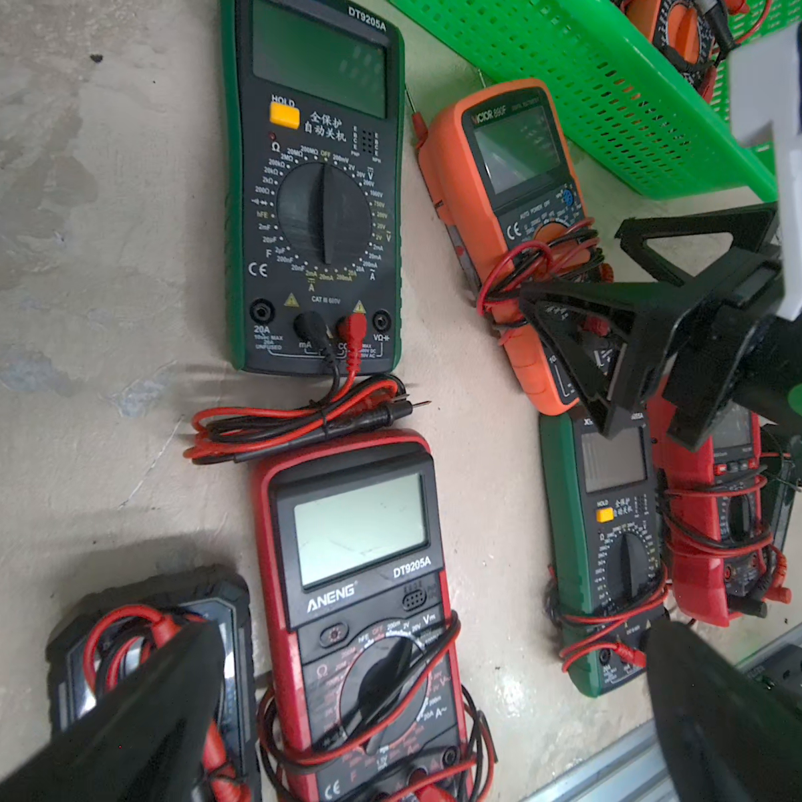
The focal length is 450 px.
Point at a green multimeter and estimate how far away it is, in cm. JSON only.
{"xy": [313, 57], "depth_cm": 20.2}
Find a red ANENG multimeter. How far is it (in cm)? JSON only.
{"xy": [362, 622], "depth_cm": 19.9}
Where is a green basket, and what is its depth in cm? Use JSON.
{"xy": [639, 118], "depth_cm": 27.1}
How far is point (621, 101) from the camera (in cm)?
26.1
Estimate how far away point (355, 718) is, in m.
0.194
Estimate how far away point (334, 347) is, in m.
0.203
